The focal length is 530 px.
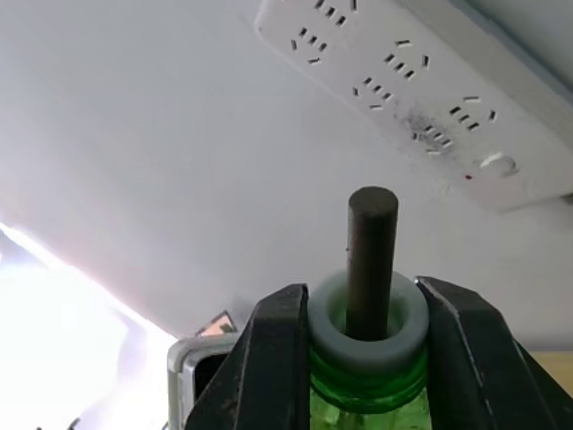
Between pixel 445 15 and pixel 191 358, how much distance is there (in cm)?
18.1

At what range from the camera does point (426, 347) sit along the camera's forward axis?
85 millimetres

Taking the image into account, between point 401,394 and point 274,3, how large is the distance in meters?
0.231

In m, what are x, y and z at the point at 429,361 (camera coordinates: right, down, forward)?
(0.024, 0.025, 0.085)

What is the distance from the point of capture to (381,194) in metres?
0.077

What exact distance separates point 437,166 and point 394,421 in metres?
0.238

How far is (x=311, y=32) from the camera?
270 mm

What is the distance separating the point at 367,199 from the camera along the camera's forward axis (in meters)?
0.076

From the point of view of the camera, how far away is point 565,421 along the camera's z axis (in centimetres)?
6.1

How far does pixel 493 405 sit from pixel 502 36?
0.217 meters

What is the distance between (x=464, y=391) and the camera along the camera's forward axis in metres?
0.069

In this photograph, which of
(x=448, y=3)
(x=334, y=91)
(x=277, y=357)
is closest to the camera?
(x=277, y=357)

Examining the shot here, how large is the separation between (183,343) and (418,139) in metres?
0.179

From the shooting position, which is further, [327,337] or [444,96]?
[444,96]

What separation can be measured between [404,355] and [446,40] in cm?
19.6

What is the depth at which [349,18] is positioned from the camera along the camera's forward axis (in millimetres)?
252

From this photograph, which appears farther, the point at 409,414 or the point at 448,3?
the point at 448,3

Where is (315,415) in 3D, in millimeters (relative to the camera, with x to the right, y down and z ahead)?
(5, 35, 89)

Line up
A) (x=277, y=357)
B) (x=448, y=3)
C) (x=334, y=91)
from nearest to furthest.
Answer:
(x=277, y=357) → (x=448, y=3) → (x=334, y=91)

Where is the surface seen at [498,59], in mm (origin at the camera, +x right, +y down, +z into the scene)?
(98, -71, 236)

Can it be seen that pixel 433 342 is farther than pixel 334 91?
No

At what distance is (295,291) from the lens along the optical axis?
0.090 m

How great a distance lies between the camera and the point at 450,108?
26.5 cm
